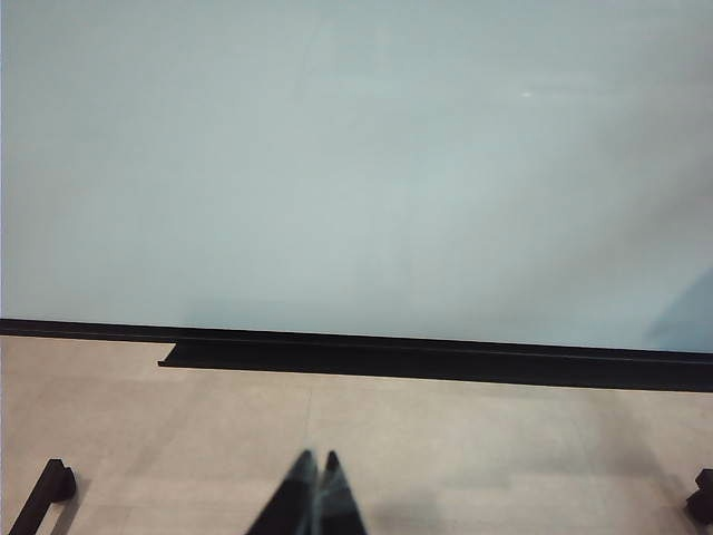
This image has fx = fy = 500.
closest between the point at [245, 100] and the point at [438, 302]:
The point at [245, 100].
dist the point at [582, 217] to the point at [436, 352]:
22 cm.
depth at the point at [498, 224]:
54 cm.
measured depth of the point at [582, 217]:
53 cm.
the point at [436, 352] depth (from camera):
60 cm.
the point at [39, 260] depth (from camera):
59 cm.
